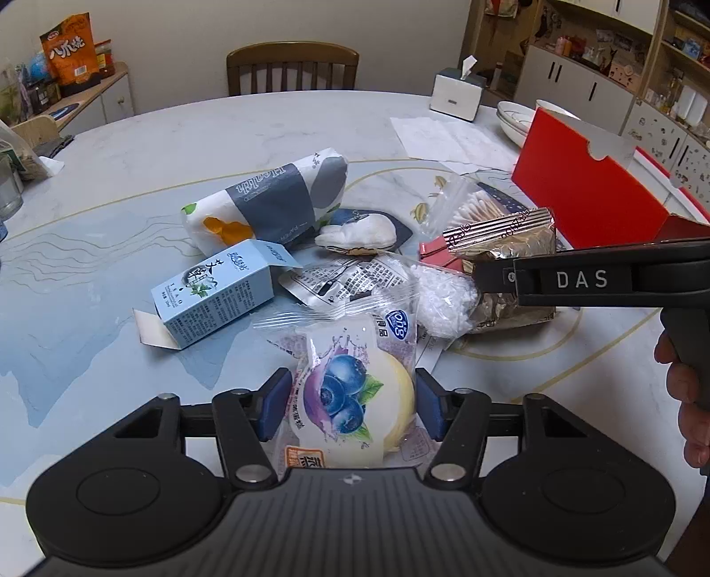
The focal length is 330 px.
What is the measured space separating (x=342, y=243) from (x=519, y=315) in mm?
127

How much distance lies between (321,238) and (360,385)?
132 mm

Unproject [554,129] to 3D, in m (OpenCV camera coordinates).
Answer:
(0.228, -0.186, 0.285)

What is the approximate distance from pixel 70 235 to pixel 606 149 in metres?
0.706

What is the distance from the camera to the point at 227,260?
187 millimetres

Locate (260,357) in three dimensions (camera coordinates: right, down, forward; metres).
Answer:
(-0.053, 0.036, 0.188)

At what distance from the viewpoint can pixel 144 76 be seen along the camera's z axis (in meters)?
0.790

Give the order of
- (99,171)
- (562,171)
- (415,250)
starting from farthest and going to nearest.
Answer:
(99,171)
(562,171)
(415,250)

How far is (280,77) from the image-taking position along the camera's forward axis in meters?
0.981

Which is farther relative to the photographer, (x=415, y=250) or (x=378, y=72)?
(x=378, y=72)

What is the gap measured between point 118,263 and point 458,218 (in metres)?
0.282

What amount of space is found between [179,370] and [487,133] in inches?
21.98

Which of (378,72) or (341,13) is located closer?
(341,13)

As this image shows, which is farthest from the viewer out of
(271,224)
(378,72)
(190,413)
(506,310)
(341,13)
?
(378,72)

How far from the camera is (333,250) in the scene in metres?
0.235

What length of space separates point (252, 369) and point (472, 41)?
3.336 metres

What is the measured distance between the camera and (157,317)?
0.178 metres

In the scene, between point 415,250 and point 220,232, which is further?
point 415,250

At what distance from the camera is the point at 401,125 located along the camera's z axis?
0.441m

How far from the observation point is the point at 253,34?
82.9 centimetres

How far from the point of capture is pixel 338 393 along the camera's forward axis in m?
0.125

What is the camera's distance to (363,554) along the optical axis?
0.039 meters

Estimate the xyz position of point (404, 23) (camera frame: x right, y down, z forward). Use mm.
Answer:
(204, -1026, 929)
